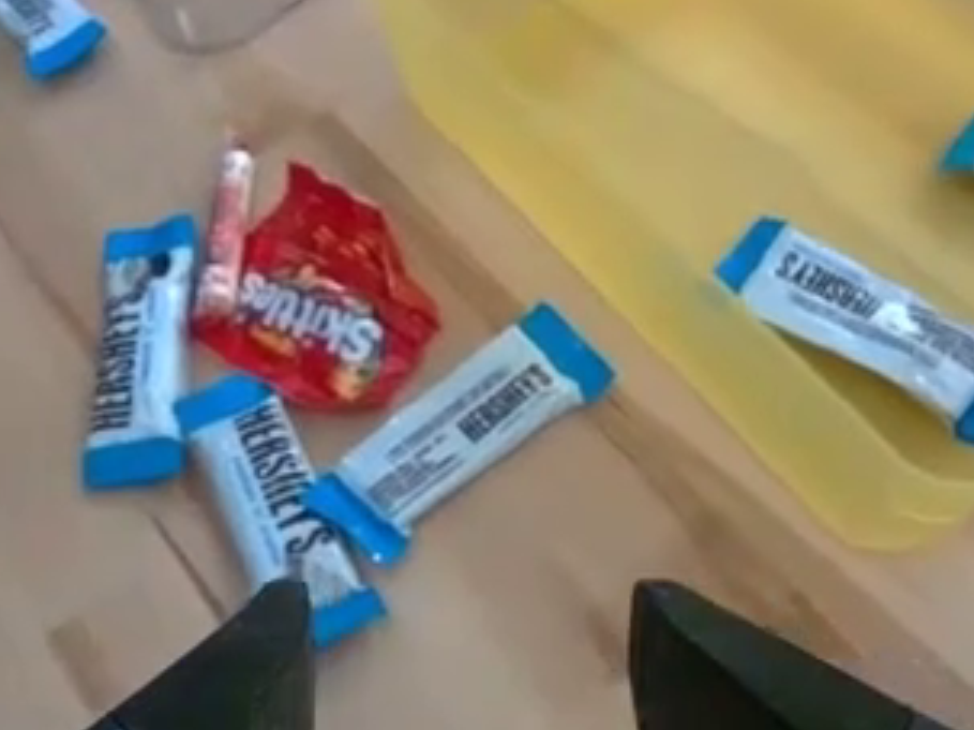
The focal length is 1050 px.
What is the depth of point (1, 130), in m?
0.398
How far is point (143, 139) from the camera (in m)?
0.385
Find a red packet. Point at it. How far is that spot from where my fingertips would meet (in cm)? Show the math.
Where the fingertips would meet: at (497, 638), depth ≈ 10.9 cm
Red packet: at (329, 326), depth ≈ 32.6 cm
Ahead = object depth - fingertip depth = 32.6 - 10.9 = 21.7 cm
Right of the fingertips ≈ -3.1 cm
Down from the fingertips ≈ -6.0 cm
Straight-line distance = sqrt(ahead^2 + right^2 + down^2) = sqrt(21.7^2 + (-3.1)^2 + (-6.0)^2) = 22.7 cm
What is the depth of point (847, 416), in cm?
22.9
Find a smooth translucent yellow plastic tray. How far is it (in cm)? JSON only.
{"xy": [702, 59], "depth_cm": 36.3}
